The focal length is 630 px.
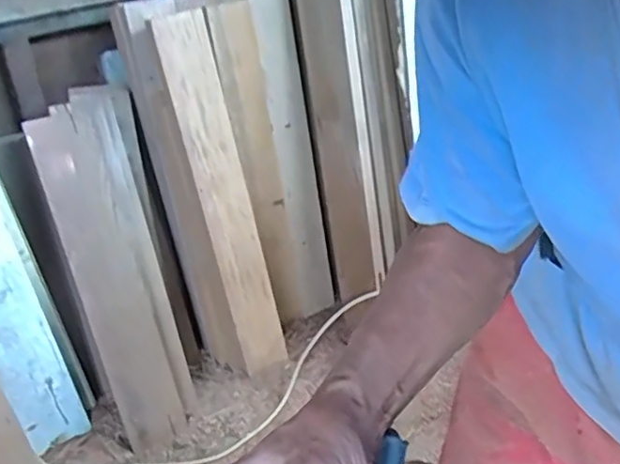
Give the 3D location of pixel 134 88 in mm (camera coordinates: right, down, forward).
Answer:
(-392, -320, 1414)

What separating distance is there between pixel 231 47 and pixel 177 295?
0.573m

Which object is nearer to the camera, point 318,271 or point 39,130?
point 39,130

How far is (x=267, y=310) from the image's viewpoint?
146.7 centimetres

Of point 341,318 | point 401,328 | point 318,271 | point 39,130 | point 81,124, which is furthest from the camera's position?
point 318,271

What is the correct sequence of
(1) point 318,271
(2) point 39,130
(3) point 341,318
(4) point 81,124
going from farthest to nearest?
1. (1) point 318,271
2. (3) point 341,318
3. (4) point 81,124
4. (2) point 39,130

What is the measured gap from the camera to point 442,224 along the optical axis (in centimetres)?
45.5

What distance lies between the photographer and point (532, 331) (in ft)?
1.947

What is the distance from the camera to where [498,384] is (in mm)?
631

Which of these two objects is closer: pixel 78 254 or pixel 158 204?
pixel 78 254

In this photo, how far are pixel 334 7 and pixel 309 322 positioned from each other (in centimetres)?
75.1

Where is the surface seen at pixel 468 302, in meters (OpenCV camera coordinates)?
(0.113, 0.051, 0.448)

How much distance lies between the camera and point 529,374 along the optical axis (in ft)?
1.991

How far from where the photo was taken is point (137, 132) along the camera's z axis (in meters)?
1.439

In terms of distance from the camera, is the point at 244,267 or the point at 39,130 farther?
the point at 244,267

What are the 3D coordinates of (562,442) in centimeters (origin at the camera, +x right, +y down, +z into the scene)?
(24.1, 20.2, 59.9)

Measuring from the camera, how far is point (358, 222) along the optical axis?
1.402 meters

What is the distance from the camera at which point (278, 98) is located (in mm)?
1458

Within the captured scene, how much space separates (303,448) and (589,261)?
213mm

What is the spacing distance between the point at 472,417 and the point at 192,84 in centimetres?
88.5

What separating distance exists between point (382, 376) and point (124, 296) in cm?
105.8

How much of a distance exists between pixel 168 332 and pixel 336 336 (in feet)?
1.297

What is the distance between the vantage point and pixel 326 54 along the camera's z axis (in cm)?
130.6
